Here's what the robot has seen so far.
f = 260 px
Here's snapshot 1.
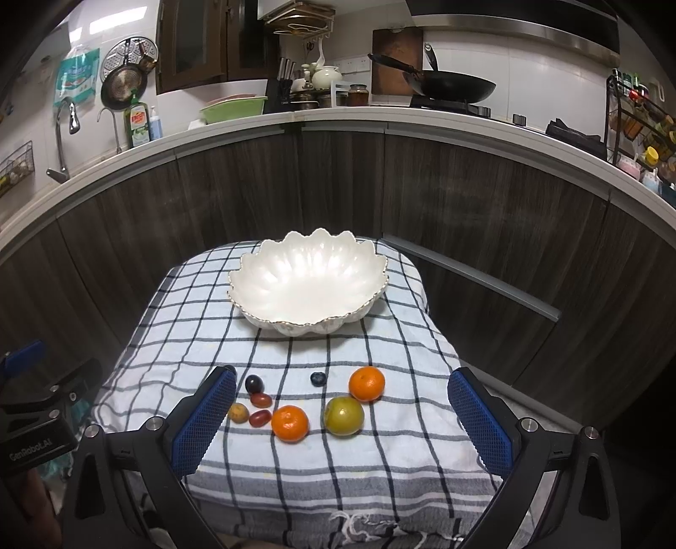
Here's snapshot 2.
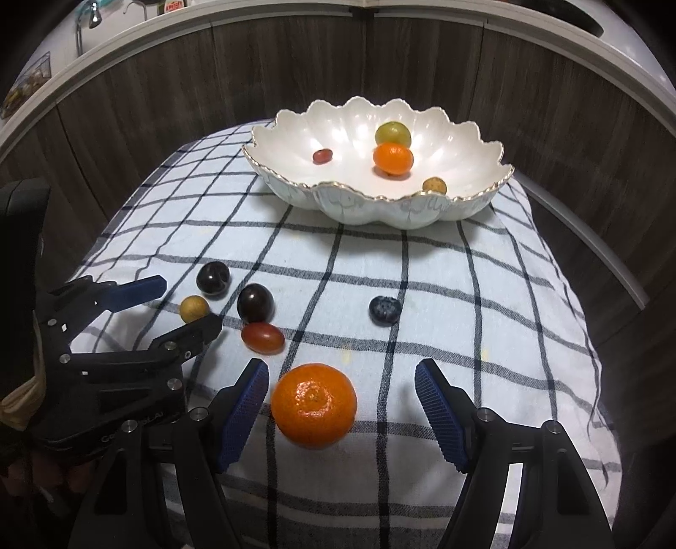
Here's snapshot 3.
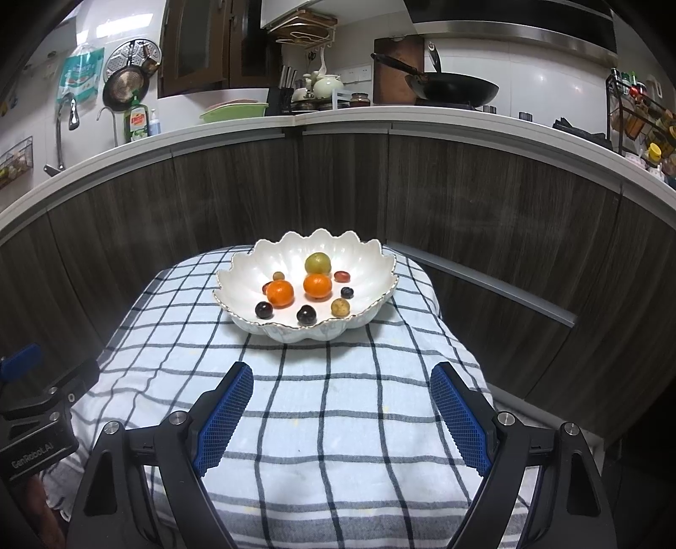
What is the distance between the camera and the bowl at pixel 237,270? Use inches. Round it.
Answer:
Approx. 17 inches.
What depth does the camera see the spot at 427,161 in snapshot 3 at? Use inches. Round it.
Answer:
Approx. 22 inches.
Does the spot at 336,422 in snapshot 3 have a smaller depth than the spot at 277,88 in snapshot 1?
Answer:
Yep.
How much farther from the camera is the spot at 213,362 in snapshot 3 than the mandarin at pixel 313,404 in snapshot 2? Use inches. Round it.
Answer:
8 inches.
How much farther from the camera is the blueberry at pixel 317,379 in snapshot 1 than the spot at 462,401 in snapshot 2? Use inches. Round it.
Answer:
10 inches.
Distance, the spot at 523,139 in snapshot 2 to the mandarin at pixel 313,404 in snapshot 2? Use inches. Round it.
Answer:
Approx. 24 inches.
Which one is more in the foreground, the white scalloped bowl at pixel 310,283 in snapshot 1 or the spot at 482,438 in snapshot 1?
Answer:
The spot at 482,438 in snapshot 1.
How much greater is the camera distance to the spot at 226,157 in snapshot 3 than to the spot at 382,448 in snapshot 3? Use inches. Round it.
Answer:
Approx. 17 inches.
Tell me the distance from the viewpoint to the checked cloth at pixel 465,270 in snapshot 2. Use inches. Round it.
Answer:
Approx. 8 inches.
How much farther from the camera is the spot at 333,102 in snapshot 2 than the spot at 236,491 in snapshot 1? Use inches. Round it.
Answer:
17 inches.
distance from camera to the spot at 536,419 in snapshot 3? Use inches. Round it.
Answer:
Approx. 23 inches.
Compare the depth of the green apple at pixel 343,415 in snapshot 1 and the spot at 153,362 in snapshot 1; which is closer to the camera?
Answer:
The green apple at pixel 343,415 in snapshot 1.
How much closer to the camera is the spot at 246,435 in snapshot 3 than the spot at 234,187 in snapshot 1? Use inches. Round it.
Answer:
20 inches.
